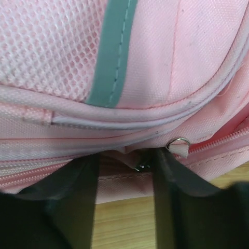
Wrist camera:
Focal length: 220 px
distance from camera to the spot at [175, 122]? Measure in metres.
Maybe 0.107 m.
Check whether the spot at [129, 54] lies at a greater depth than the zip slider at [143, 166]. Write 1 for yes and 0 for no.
0
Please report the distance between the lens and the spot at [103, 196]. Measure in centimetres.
That's 14.5 cm.
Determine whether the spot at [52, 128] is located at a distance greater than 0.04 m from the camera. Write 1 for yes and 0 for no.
1
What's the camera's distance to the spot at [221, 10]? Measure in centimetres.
Around 9.0 cm.
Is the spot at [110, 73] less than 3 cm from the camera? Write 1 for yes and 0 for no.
0
